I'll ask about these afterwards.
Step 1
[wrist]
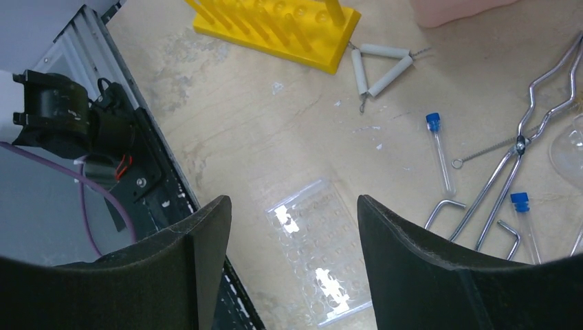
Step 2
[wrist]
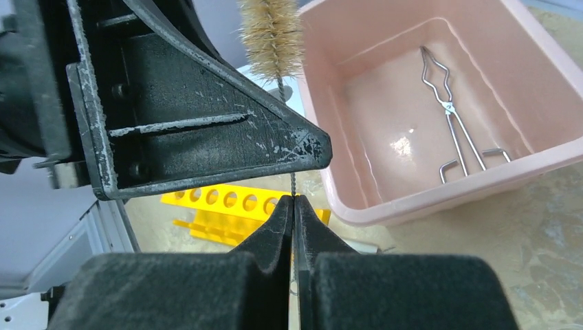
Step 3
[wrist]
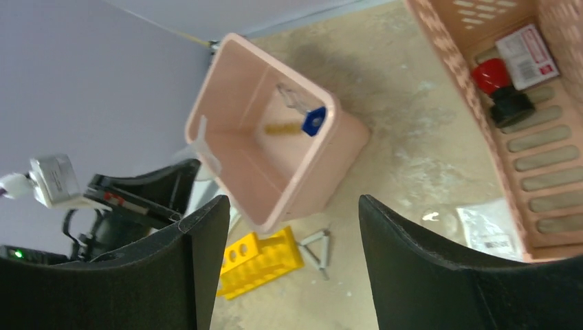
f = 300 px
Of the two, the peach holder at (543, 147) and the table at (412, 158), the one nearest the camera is the peach holder.
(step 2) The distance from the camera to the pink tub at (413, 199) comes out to 0.235 m.
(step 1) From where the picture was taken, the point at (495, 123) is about 0.288 m away.
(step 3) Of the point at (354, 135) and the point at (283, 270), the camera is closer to the point at (354, 135).
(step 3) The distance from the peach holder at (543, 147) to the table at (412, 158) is 0.147 m.
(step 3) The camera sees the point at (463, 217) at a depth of 0.377 m.
